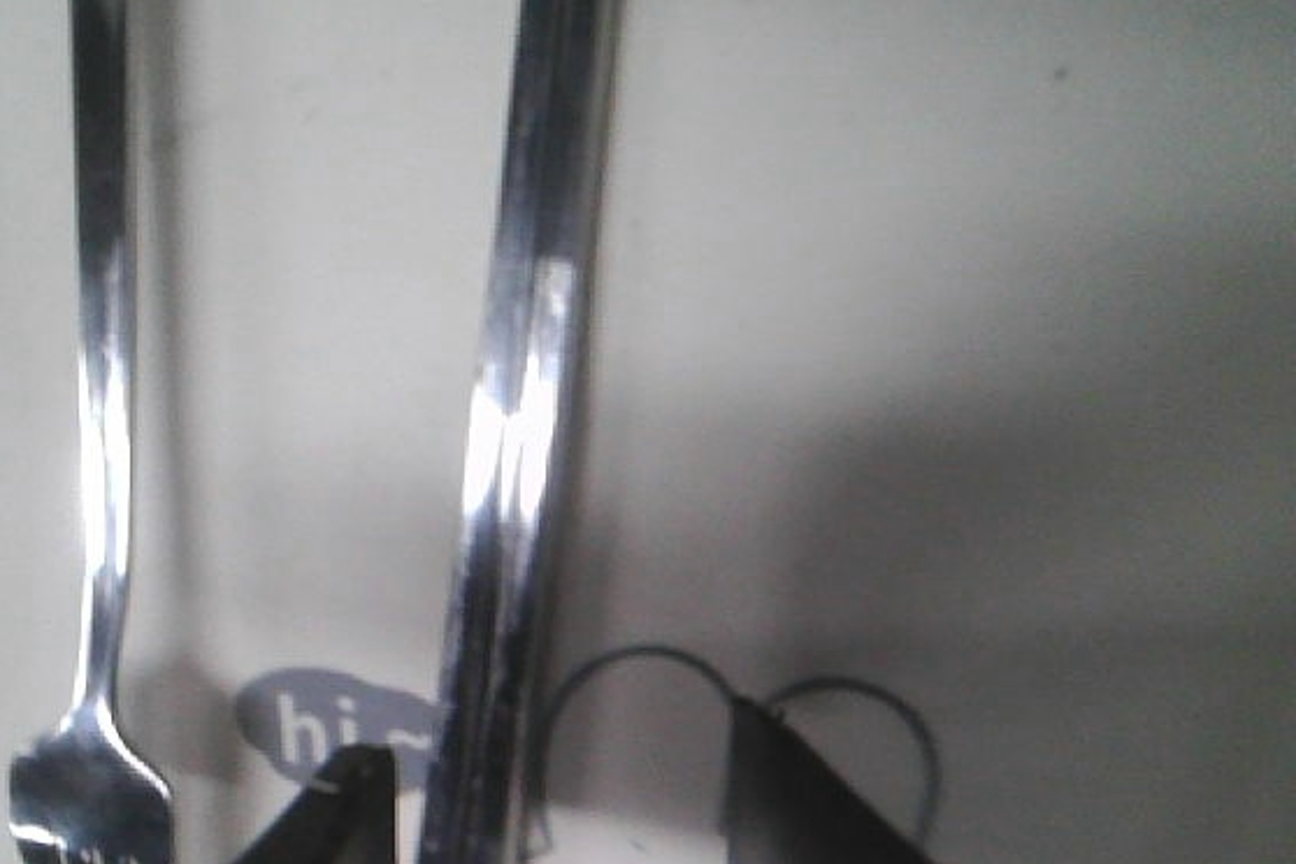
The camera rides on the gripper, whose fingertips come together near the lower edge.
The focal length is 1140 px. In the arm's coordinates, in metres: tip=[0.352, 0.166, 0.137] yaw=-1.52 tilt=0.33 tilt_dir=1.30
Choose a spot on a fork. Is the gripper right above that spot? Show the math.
Fork: pixel (91, 807)
Going straight down, the gripper lands at: (634, 723)
Offset right in the image ≈ -0.066 m
Offset up in the image ≈ -0.010 m
Image right, in the arm's axes = (cos(yaw), sin(yaw)) = (cos(-1.52), sin(-1.52)) = (0.051, -0.999)
Image up, in the arm's axes = (-sin(yaw), cos(yaw)) = (0.999, 0.051)
Move = offset right × image right + offset up × image up = -0.066 × (0.051, -0.999) + (-0.010) × (0.999, 0.051) = (-0.013, 0.065) m
New position = tip + move = (0.352, 0.166) + (-0.013, 0.065) = (0.339, 0.231) m
Distance to move = √((-0.013)² + 0.065²) = 0.066 m
Lined up (within 0.02 m)? 0.066 ≥ 0.02, so no
